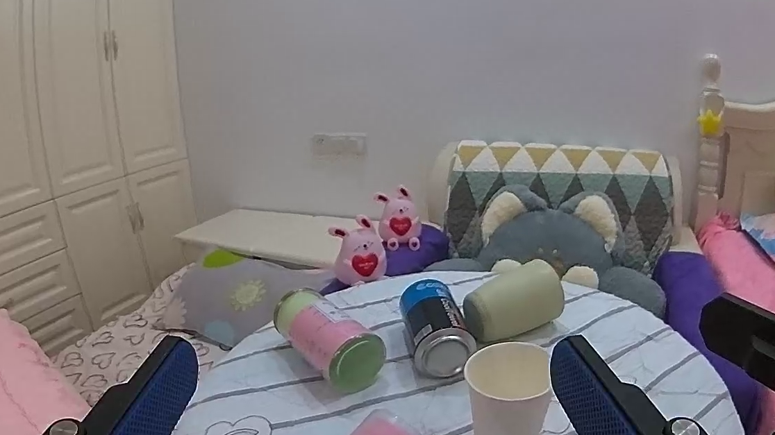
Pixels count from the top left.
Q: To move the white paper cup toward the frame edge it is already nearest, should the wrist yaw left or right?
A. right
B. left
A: B
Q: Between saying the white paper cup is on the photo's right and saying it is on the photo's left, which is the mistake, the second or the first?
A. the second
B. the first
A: A
